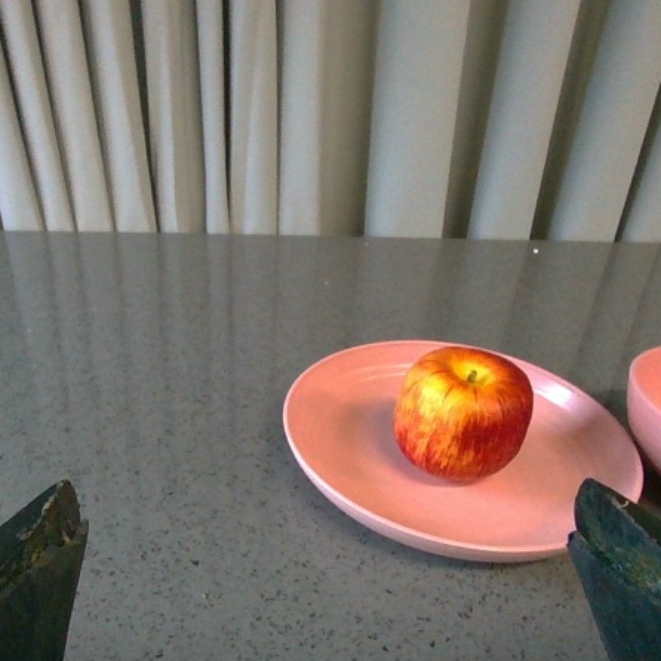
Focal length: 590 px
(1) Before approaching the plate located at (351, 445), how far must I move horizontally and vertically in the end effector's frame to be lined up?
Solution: Right 4.4 centimetres; down 15.0 centimetres
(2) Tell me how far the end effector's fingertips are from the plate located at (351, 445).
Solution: About 25.9 centimetres
